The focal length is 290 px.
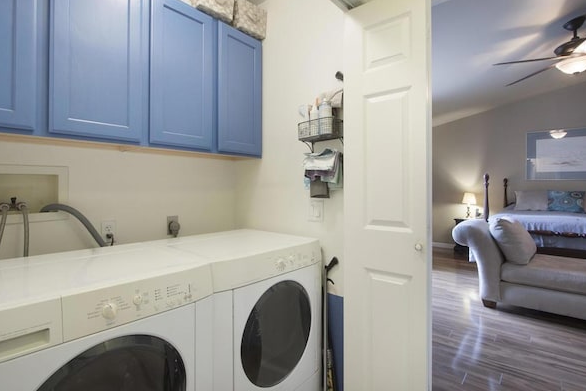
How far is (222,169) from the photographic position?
2136 millimetres

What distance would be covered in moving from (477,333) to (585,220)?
9.20 feet

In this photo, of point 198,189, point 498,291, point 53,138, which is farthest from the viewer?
point 498,291

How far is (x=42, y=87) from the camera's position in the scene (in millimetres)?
1124

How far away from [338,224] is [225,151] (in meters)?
0.81

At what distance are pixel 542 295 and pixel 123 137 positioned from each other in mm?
3505

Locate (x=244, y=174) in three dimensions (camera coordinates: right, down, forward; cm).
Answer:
(-37, -16, 215)

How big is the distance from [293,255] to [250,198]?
0.81m

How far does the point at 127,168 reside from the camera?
164cm

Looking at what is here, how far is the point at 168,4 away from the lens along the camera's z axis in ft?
4.79

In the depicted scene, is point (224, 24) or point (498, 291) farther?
point (498, 291)

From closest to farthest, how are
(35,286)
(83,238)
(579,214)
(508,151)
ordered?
(35,286) → (83,238) → (579,214) → (508,151)

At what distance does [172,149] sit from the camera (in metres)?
1.54

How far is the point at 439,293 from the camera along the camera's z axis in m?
3.28

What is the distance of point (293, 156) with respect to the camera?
1832 millimetres

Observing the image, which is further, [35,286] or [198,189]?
[198,189]

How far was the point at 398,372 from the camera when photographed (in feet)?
4.27

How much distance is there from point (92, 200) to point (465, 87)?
185 inches

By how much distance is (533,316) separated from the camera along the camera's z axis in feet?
8.82

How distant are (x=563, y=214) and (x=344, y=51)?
15.9ft

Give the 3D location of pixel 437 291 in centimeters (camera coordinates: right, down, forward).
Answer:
(168, 111, 333)

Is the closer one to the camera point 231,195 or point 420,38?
point 420,38

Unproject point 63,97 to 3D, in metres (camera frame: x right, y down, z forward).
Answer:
(-0.94, -0.40, 1.16)
